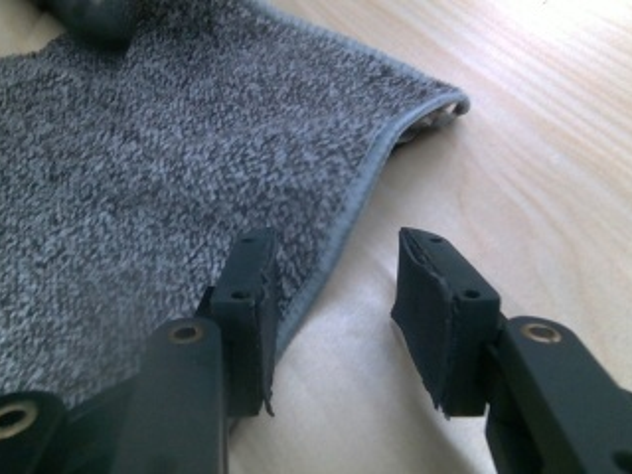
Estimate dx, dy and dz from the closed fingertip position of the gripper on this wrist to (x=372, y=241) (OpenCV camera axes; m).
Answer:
(0.010, -0.007, 0.004)

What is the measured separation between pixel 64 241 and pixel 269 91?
8.3cm

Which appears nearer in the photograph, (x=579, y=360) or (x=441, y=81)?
(x=579, y=360)

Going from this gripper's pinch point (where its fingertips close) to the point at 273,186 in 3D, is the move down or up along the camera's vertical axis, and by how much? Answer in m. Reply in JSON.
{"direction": "up", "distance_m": 0.022}

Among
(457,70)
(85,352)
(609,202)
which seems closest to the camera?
(85,352)

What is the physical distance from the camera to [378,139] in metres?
0.121

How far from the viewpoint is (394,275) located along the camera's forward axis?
0.119 m

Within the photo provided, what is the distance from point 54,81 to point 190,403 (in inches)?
6.11

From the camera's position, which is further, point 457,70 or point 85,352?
point 457,70

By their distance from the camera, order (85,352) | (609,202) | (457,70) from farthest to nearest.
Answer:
(457,70)
(609,202)
(85,352)

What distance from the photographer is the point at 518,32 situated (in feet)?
0.562

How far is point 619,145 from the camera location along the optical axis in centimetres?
14.0

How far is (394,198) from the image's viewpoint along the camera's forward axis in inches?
5.19

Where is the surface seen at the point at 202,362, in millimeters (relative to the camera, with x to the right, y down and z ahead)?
(-17, 18, 62)

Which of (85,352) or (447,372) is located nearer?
(447,372)

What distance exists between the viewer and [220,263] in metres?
0.101

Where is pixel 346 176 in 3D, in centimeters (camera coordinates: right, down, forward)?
(0.8, -1.6, 11.6)

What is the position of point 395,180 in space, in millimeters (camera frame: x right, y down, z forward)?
(25, -18, 134)

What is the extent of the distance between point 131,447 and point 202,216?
0.071m

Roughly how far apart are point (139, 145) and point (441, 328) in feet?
0.353

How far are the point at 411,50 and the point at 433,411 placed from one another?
13.2 centimetres

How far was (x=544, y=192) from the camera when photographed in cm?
13.2

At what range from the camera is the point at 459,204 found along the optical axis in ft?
0.428

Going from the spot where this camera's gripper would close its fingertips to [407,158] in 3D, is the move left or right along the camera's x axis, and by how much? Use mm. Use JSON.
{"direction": "right", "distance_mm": 24}

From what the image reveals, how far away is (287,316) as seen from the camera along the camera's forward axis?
0.105 m

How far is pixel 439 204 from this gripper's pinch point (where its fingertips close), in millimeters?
41

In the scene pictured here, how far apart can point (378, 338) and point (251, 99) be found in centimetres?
9.1
